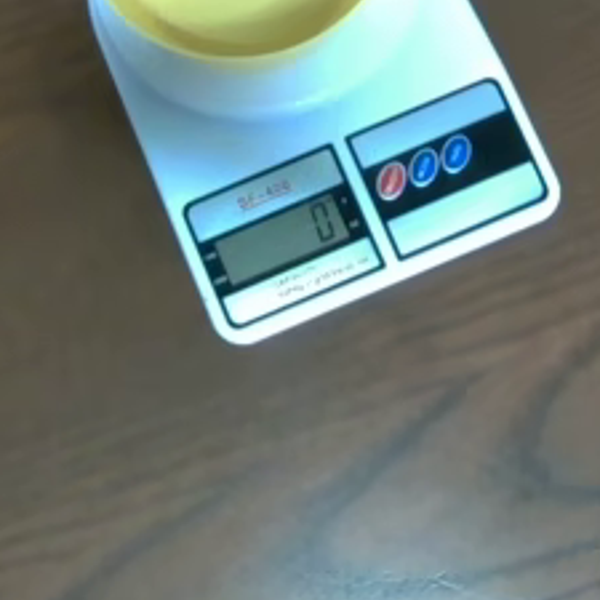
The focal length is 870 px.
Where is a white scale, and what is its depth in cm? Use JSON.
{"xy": [332, 196], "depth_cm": 35.5}
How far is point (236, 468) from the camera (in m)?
0.35
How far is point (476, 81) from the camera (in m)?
0.36
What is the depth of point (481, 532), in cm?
33.8
